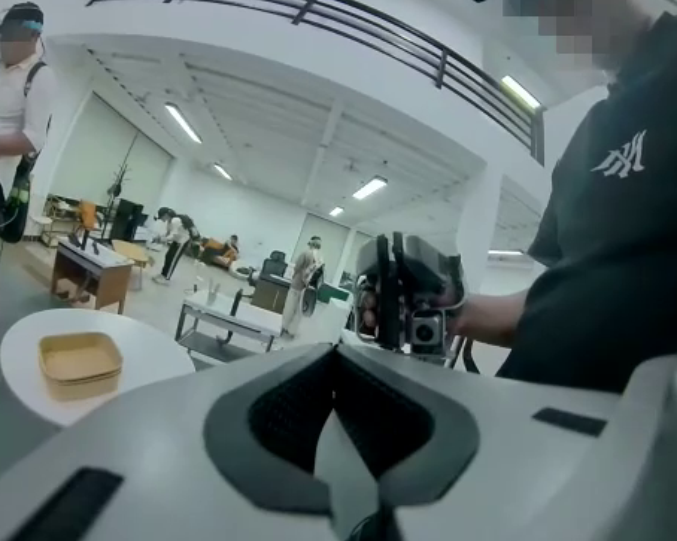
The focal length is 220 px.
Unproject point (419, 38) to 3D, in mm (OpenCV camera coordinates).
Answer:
(931, -2498, 1624)

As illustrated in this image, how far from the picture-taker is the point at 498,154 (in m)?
1.782

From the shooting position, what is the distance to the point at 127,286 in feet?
4.990

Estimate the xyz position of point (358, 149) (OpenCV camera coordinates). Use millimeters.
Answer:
(286, -1643, 2795)

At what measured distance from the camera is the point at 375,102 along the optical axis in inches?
58.72

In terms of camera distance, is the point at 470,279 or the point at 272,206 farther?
the point at 272,206

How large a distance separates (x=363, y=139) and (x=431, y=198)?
1.605 metres

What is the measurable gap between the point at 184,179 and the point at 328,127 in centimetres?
422.9

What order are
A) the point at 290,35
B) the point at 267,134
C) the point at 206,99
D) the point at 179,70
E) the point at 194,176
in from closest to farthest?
1. the point at 290,35
2. the point at 179,70
3. the point at 206,99
4. the point at 267,134
5. the point at 194,176

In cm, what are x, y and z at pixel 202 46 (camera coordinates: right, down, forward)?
(-113.4, -181.5, 113.2)

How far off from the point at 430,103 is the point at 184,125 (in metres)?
3.498

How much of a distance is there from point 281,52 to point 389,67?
922mm

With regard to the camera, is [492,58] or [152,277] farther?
[152,277]

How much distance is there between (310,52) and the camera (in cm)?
128.7

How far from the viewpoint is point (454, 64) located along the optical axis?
5.681 feet

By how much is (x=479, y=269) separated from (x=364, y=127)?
1.932 metres

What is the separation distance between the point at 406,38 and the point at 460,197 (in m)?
2.161

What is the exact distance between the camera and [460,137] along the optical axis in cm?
165.9

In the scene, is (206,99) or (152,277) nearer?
(206,99)

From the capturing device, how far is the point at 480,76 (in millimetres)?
1819

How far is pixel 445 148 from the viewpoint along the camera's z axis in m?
1.789

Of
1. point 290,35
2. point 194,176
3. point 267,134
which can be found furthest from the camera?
point 194,176

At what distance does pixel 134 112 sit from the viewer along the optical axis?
2795 millimetres
